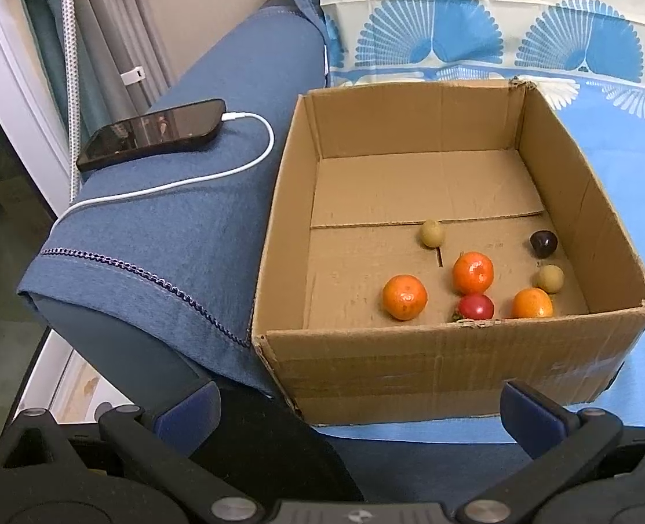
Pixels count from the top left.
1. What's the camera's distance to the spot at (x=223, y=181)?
About 38.8cm.
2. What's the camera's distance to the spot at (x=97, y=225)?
About 33.0cm.
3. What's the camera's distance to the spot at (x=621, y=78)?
About 63.9cm.
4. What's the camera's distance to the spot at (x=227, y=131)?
About 42.3cm.
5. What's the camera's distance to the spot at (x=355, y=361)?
About 28.2cm.
